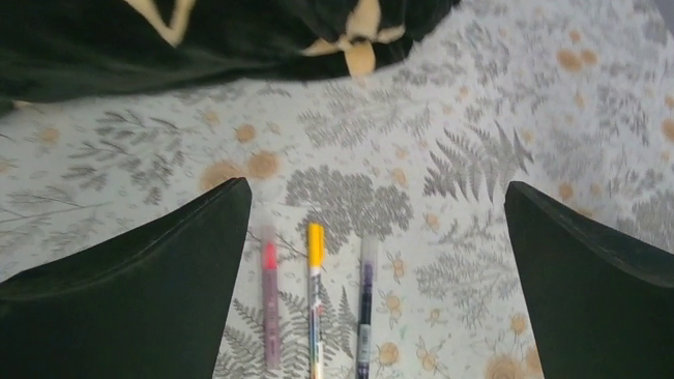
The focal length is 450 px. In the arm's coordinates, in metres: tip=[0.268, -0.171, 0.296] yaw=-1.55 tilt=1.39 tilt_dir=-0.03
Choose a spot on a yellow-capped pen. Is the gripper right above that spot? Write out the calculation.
Yellow-capped pen: pixel (316, 229)
Spot straight below the gripper: (290, 308)
Offset right in the image ≈ 0.015 m
Offset up in the image ≈ 0.070 m
Image right, in the arm's axes = (cos(yaw), sin(yaw)) = (cos(-1.55), sin(-1.55)) = (0.021, -1.000)
Image up, in the arm's axes = (-sin(yaw), cos(yaw)) = (1.000, 0.021)
Move = offset right × image right + offset up × image up = 0.015 × (0.021, -1.000) + 0.070 × (1.000, 0.021) = (0.070, -0.014) m
Goal = tip + move = (0.268, -0.171) + (0.070, -0.014) = (0.338, -0.185) m
Length of the move = √(0.070² + (-0.014)²) = 0.071 m
Lined up (within 0.02 m)? 0.071 ≥ 0.02, so no
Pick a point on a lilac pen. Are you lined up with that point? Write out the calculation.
Lilac pen: pixel (267, 239)
Spot straight below the gripper: (290, 308)
Offset right in the image ≈ -0.028 m
Offset up in the image ≈ 0.058 m
Image right, in the arm's axes = (cos(yaw), sin(yaw)) = (cos(-1.55), sin(-1.55)) = (0.021, -1.000)
Image up, in the arm's axes = (-sin(yaw), cos(yaw)) = (1.000, 0.021)
Move = offset right × image right + offset up × image up = -0.028 × (0.021, -1.000) + 0.058 × (1.000, 0.021) = (0.057, 0.029) m
Goal = tip + move = (0.268, -0.171) + (0.057, 0.029) = (0.325, -0.142) m
Length of the move = √(0.057² + 0.029²) = 0.064 m
Lined up (within 0.02 m)? 0.064 ≥ 0.02, so no
